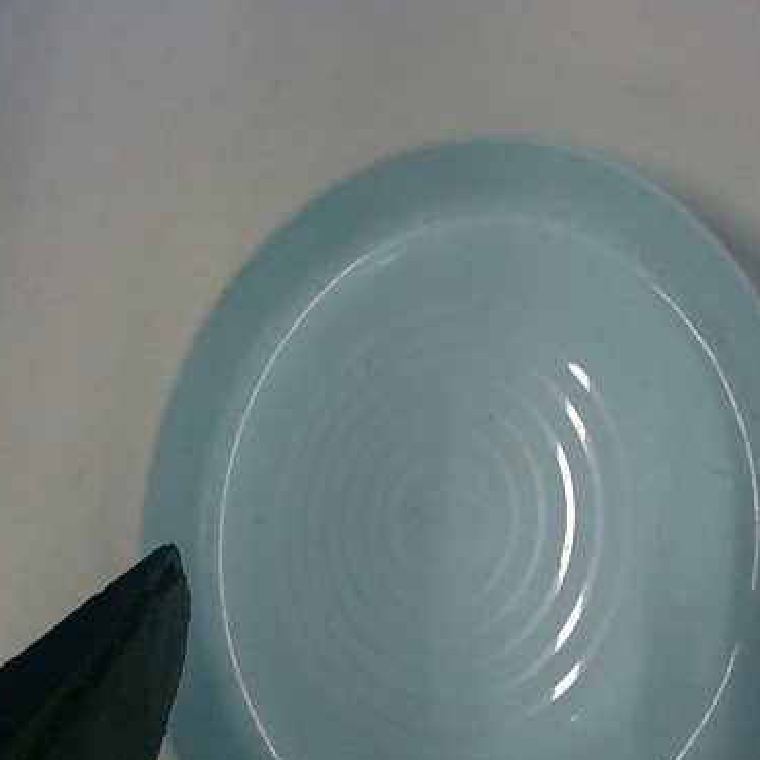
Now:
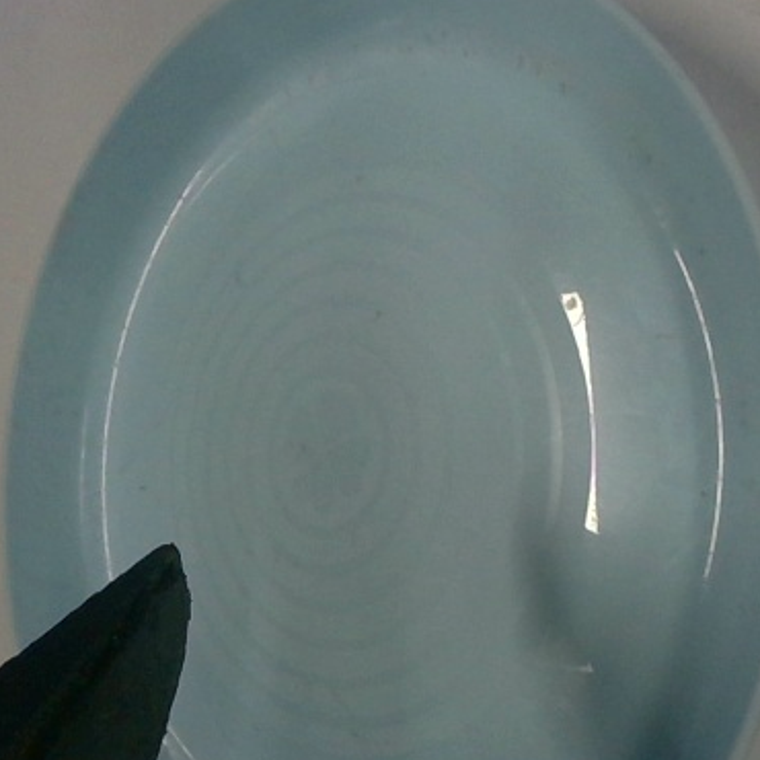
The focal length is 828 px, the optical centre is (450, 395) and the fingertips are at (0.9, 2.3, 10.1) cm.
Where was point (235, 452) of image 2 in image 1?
[350, 504]
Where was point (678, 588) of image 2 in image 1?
[710, 659]
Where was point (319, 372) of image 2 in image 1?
[434, 452]
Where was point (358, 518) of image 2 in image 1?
[455, 573]
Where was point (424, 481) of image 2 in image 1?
[515, 552]
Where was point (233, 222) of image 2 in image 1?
[368, 319]
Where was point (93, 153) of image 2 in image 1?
[257, 247]
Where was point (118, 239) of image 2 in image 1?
[264, 316]
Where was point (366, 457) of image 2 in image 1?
[468, 525]
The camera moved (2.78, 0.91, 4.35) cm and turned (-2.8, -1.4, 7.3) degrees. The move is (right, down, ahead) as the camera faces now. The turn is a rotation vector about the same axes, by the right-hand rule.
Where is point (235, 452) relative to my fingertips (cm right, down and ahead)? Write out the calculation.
Same point in image 1: (350, 504)
Lens distortion: small
Corrected for the turn = (350, 504) rotated by (2.8, 1.4, -7.3) degrees = (383, 473)
Disparity in x = 383 - 235 = 148 px
Pixels from centre = 383 - 450 = -67 px
Depth = (focal length * move right - pixels from centre * move ahead) / disparity = (828 * 2.78 - (-67) * 4.35) / 148 = (2301.84 - (-291.45)) / 148 = 2593.29 / 148 = 17.5 cm
Right of the camera = (x - centre x) * depth / focal length = (235 - 450) * 17.5 / 828 = -4.5 cm
Down from the camera = (y - centre y) * depth / focal length = (452 - 395) * 17.5 / 828 = 1.2 cm
From the fingertips = (right, down, depth) - fingertips = (-4.5, 1.2, 17.5) - (0.9, 2.3, 10.1) = (-5.4, -1.1, 7.4) cm
Between the fingers? no
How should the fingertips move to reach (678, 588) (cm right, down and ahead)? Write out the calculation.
Same point in image 1: (710, 659)
Lens distortion: small
Corrected for the turn = (710, 659) rotated by (2.8, 1.4, -7.3) degrees = (758, 581)
Disparity in x = 758 - 678 = 80 px
Pixels from centre = 758 - 450 = 308 px
Depth = (focal length * move right - pixels from centre * move ahead) / disparity = (828 * 2.78 - 308 * 4.35) / 80 = (2301.84 - 1339.8) / 80 = 962.04 / 80 = 12.0 cm
Right of the camera = (x - centre x) * depth / focal length = (678 - 450) * 12.0 / 828 = 3.3 cm
Down from the camera = (y - centre y) * depth / focal length = (588 - 395) * 12.0 / 828 = 2.8 cm
From the fingertips = (right, down, depth) - fingertips = (3.3, 2.8, 12.0) - (0.9, 2.3, 10.1) = (2.4, 0.5, 1.9) cm
Between the fingers? maybe
